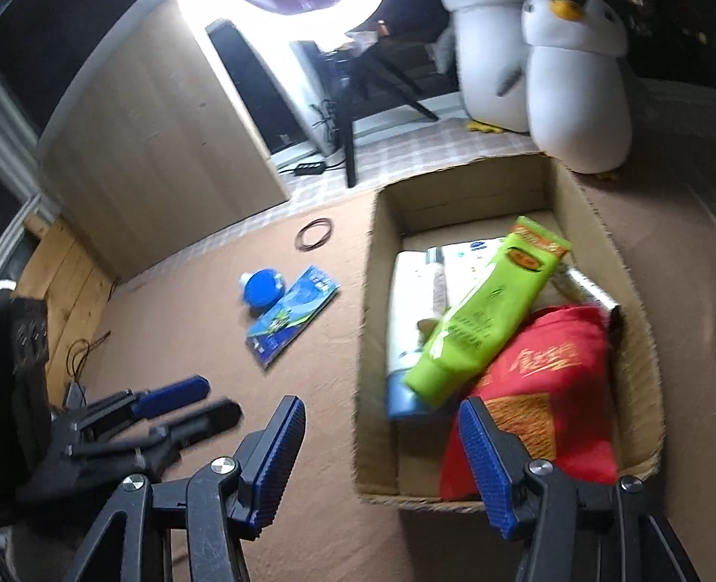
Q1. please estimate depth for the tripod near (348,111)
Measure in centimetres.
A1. 38.8 centimetres

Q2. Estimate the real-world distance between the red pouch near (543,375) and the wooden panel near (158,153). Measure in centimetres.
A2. 60.1 centimetres

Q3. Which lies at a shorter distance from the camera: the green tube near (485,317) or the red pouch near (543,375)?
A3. the red pouch

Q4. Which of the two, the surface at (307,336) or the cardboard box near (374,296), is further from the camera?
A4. the surface at (307,336)

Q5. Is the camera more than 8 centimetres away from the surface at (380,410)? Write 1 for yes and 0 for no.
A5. 1

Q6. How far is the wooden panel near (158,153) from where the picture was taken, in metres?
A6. 0.444 metres

